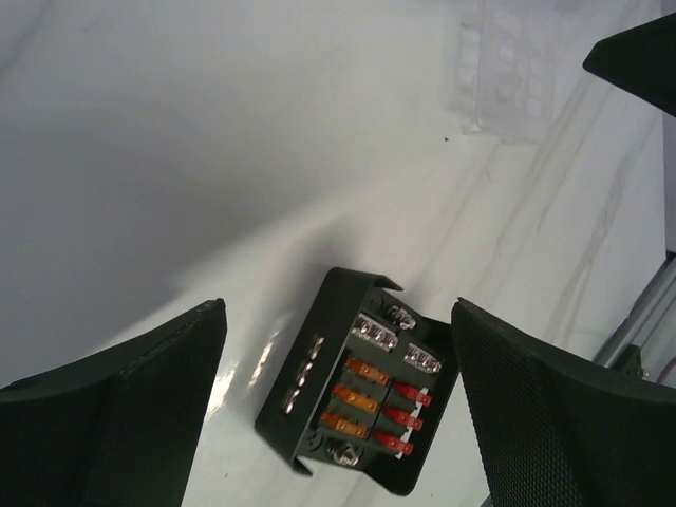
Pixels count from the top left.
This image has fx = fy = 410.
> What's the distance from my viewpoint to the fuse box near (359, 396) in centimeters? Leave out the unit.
18.3
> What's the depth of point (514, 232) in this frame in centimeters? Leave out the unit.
30.1
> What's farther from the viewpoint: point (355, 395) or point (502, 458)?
point (355, 395)
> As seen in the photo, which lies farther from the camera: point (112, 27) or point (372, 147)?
point (372, 147)
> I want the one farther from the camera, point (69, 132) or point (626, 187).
point (626, 187)
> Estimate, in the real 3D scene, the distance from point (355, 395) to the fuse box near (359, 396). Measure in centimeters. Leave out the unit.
0.3
